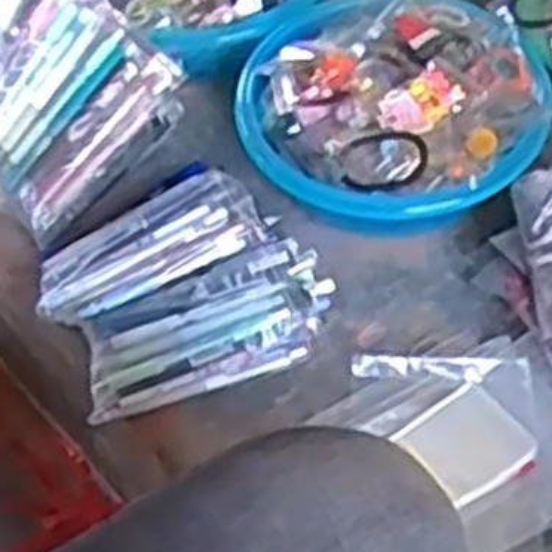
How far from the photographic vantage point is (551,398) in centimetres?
77.8

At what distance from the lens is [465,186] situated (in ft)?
2.666

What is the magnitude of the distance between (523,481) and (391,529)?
30.7 centimetres

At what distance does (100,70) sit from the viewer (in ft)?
2.841

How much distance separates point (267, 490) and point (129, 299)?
13.77 inches

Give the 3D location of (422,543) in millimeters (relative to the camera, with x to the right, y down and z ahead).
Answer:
(59, 108, 467)

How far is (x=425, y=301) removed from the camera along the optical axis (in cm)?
83.9

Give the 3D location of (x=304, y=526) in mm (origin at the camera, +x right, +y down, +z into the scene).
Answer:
(11, 99, 457)

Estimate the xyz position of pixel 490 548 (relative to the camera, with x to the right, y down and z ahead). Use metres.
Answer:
(0.133, 0.169, 0.723)

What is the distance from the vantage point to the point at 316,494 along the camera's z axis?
464 millimetres

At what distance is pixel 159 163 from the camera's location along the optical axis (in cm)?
92.1

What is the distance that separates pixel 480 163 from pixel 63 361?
0.340 meters

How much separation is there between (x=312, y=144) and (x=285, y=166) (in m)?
0.027

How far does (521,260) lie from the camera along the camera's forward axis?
2.665 feet

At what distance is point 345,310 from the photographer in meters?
0.834

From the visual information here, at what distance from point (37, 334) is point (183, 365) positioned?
0.495ft

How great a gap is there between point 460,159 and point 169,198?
0.679ft

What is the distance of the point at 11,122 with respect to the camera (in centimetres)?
84.9
